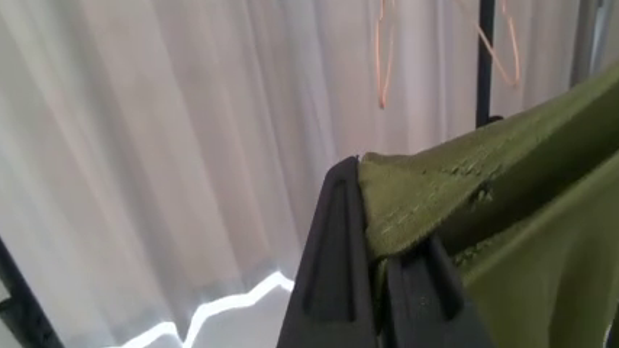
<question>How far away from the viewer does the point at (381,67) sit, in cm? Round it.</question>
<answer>The depth is 139 centimeters.</answer>
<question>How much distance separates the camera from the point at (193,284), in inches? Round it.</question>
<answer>Depth: 55 inches.</answer>
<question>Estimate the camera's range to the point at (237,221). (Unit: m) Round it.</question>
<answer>I'd estimate 1.38 meters.</answer>
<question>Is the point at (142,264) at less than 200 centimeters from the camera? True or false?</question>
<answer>true</answer>
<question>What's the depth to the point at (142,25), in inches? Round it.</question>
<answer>Around 43 inches.</answer>
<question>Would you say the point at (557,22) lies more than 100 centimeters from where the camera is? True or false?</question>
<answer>true</answer>
